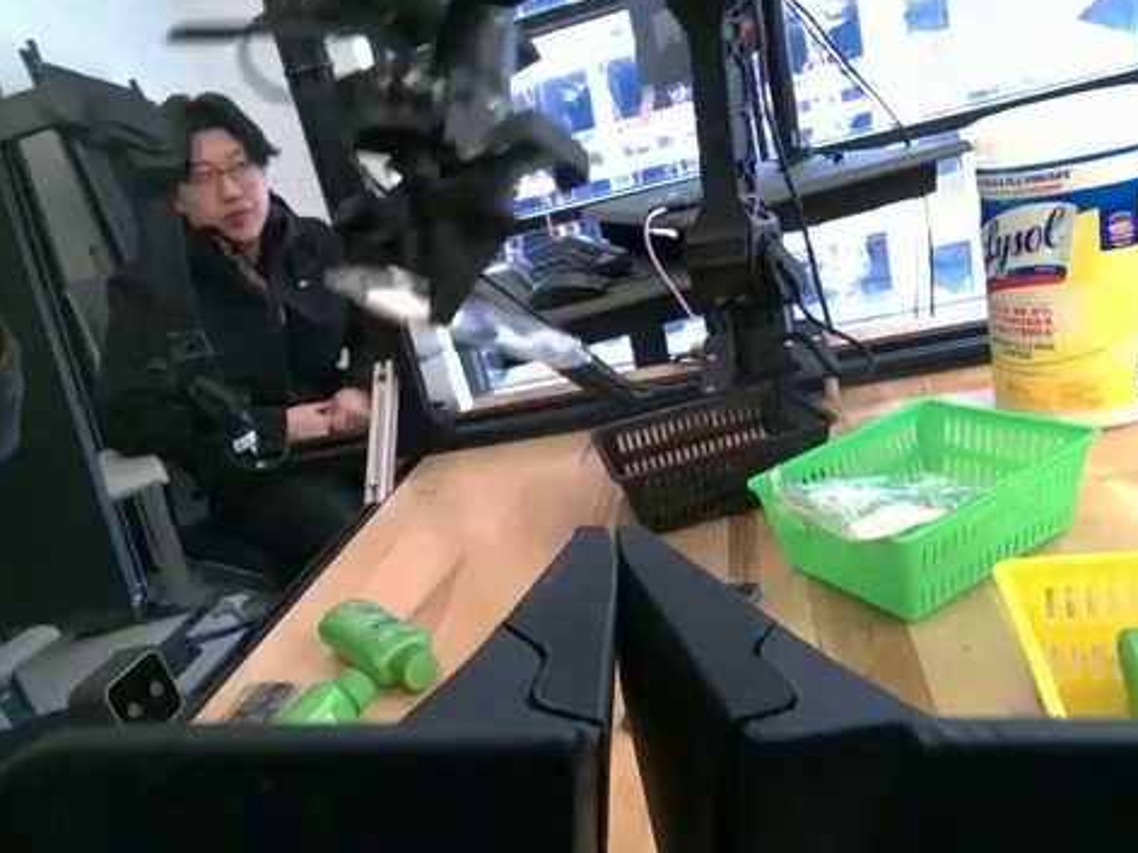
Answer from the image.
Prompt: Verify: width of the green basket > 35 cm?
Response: No.

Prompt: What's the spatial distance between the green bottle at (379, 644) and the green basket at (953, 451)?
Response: Approx. 36.4 cm.

